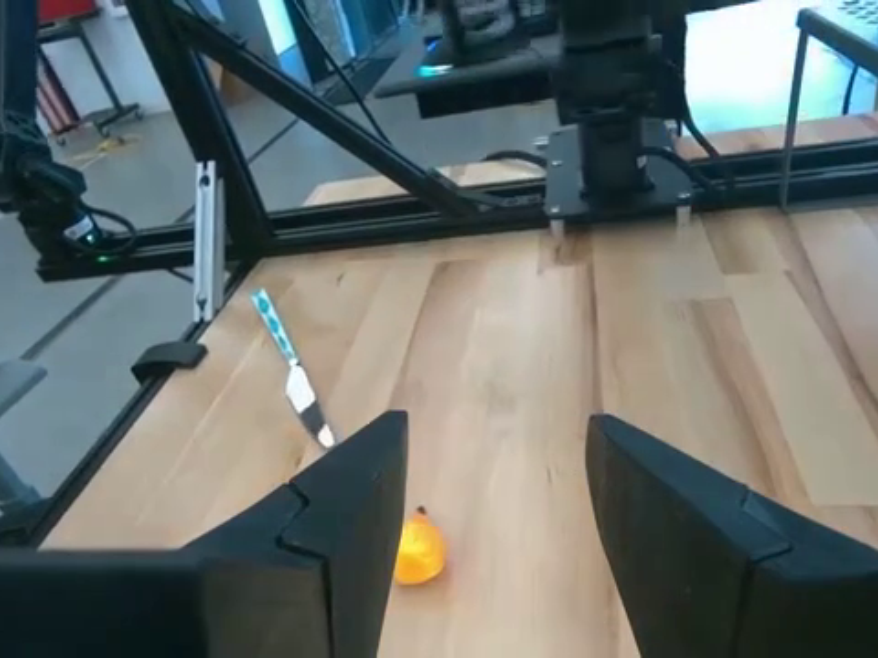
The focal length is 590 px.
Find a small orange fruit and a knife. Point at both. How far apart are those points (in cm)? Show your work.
Small orange fruit: pixel (423, 545), depth ~ 27.6 cm
Knife: pixel (300, 393), depth ~ 41.6 cm
Gap in the image plane ~ 10.8 cm
Depth gap = 41.6 - 27.6 = 14.0 cm
Total distance = sqrt(gap in the image plane**2 + depth gap**2) = sqrt(10.8**2 + 14.0**2) = 17.7 cm
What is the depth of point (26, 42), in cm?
60.3
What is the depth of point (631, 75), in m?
0.45
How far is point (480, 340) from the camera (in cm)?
42.9
